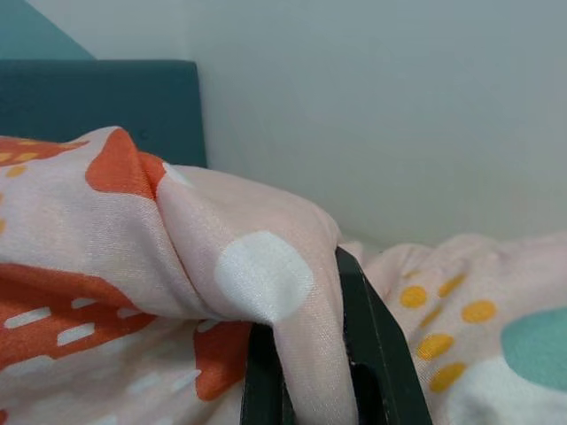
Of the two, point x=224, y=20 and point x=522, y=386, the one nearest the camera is point x=522, y=386.
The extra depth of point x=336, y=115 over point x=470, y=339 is 0.736 m.
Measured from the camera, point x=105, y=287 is 0.075 m away.
